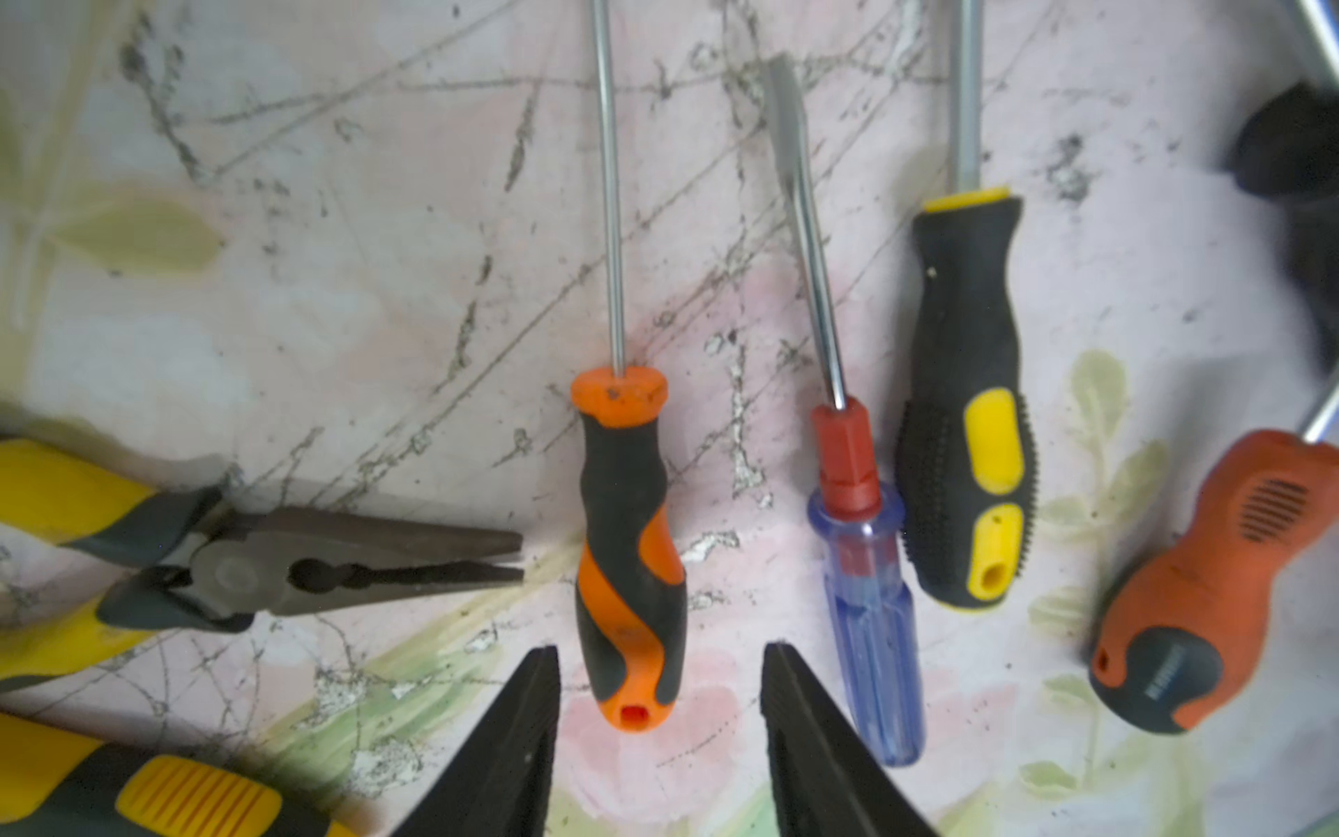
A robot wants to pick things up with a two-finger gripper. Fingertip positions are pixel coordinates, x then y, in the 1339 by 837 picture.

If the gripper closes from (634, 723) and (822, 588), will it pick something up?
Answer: No

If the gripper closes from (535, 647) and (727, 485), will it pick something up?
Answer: Yes

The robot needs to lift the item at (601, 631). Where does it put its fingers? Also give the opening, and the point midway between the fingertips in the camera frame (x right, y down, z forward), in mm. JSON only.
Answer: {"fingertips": [[531, 512], [728, 508]], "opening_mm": 46, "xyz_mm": [-7, 22, 110]}

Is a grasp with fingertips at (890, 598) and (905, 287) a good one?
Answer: No

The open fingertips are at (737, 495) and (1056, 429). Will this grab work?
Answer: Yes

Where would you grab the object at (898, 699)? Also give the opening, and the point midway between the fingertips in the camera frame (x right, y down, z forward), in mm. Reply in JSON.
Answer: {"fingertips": [[725, 541], [1076, 430]], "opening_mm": 86, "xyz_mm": [57, 17, 113]}

